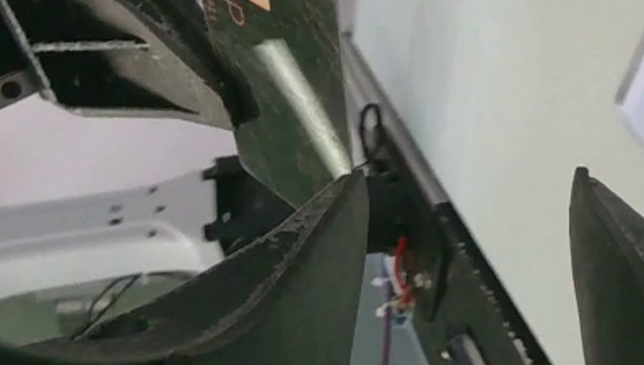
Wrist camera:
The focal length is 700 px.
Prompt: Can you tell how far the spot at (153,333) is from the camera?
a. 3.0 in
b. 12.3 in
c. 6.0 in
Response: a. 3.0 in

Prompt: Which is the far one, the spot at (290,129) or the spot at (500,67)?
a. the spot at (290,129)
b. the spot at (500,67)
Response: b. the spot at (500,67)

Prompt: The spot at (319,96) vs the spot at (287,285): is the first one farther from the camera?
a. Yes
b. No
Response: a. Yes

